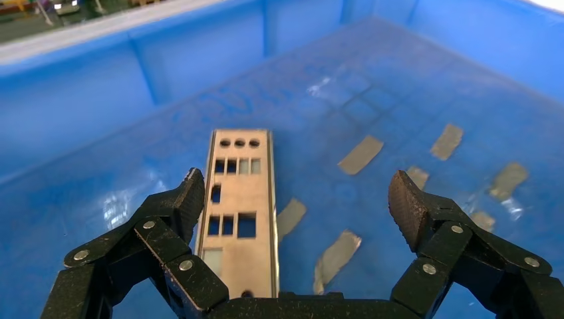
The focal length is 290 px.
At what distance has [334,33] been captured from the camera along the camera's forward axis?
1.229 ft

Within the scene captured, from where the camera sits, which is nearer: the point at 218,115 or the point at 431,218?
the point at 431,218

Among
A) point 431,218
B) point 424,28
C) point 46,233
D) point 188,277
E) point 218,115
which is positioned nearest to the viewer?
point 188,277

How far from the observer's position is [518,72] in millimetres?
305

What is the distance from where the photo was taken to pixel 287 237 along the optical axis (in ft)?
0.644

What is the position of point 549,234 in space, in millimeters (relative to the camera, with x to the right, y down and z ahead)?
(182, 49, 196)

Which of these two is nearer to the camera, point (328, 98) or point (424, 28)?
point (328, 98)

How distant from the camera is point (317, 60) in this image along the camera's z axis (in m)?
0.337

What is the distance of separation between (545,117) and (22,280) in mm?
442

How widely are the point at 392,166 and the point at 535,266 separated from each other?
0.148m

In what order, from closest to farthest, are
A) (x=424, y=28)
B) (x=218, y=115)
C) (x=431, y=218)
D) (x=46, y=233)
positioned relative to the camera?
1. (x=431, y=218)
2. (x=46, y=233)
3. (x=218, y=115)
4. (x=424, y=28)

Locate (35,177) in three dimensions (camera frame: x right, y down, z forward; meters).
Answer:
(-0.200, 0.011, 0.232)

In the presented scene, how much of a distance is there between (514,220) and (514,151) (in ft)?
0.246

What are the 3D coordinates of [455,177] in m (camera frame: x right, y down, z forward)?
(0.137, 0.011, 0.228)

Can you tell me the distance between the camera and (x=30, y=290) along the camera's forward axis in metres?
0.176

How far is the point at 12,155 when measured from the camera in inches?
9.05

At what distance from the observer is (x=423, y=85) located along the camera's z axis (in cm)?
30.5

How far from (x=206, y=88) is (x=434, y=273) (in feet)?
0.887

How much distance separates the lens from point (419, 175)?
0.230 m

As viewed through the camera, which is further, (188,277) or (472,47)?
(472,47)

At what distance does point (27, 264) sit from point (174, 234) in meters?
0.159

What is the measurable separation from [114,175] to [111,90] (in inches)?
2.97

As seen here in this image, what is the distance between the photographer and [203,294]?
77 millimetres
